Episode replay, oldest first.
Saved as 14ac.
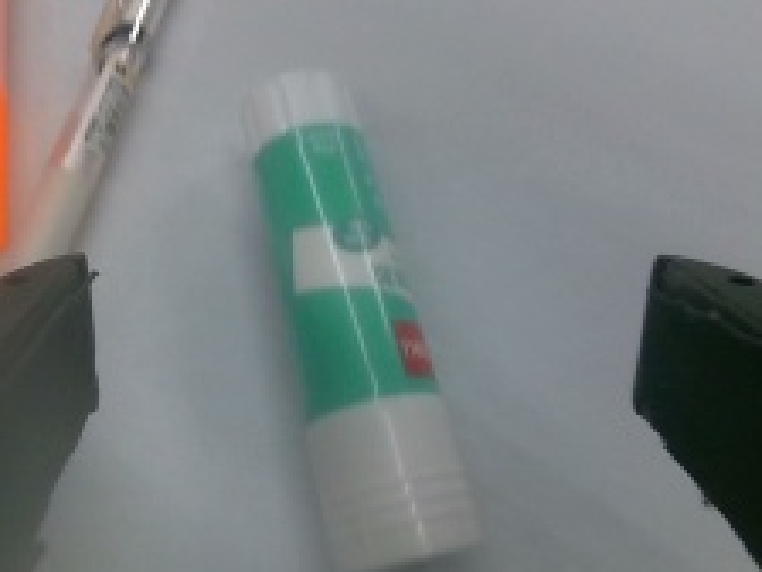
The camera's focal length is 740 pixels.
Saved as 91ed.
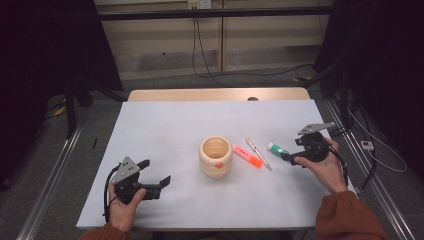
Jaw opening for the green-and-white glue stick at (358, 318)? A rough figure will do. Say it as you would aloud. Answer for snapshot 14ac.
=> twenty-two millimetres
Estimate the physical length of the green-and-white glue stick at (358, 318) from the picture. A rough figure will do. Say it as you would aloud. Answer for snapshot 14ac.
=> ninety-four millimetres
